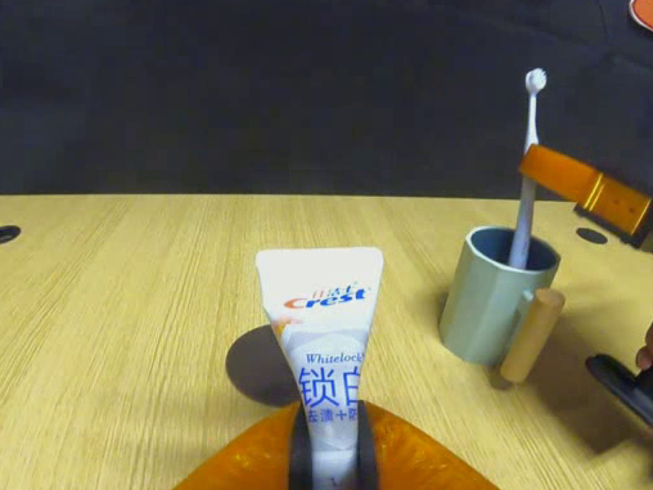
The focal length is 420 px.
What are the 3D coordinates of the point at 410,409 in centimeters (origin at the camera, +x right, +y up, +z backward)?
(6.5, -14.7, -29.4)

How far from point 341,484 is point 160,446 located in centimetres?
20.4

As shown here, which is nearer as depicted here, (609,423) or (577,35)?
(609,423)

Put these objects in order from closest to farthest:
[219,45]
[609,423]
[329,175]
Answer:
1. [609,423]
2. [219,45]
3. [329,175]

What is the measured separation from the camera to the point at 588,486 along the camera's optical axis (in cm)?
21.5

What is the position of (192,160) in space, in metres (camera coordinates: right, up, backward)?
(-0.194, 0.138, -0.559)

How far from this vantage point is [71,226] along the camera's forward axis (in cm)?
48.4

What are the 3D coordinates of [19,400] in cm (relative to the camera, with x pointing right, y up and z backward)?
(-25.2, -14.8, -24.6)

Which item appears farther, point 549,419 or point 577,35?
point 577,35

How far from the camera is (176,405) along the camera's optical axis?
0.277 metres

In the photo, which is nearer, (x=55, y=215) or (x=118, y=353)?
(x=118, y=353)

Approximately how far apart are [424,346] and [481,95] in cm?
43.9

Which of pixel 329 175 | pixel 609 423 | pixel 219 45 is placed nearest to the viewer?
pixel 609 423

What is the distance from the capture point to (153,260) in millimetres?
452

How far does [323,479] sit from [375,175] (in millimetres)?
571

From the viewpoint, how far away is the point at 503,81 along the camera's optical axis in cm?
54.4

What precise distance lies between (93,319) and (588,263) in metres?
0.674

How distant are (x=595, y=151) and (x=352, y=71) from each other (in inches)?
19.67

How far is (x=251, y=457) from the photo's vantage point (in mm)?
104

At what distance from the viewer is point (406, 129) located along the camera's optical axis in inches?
22.91

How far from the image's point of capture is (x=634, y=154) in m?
0.665

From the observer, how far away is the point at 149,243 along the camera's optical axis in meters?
0.483

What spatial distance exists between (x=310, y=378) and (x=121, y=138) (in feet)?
1.717
